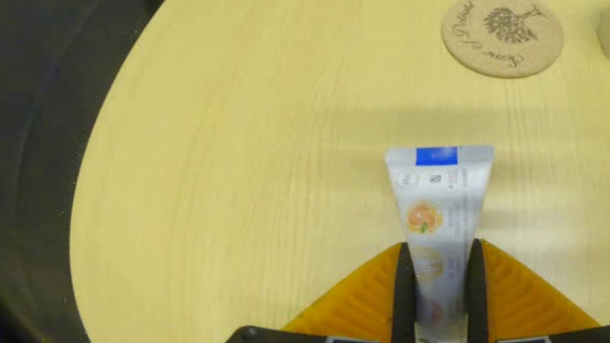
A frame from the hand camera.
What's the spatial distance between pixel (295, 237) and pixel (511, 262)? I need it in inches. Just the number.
4.7
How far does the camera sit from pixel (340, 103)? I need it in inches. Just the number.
8.4
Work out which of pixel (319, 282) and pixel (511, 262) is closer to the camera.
pixel (511, 262)
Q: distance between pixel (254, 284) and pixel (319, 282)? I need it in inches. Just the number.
1.7
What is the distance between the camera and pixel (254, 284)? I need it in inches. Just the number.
7.8
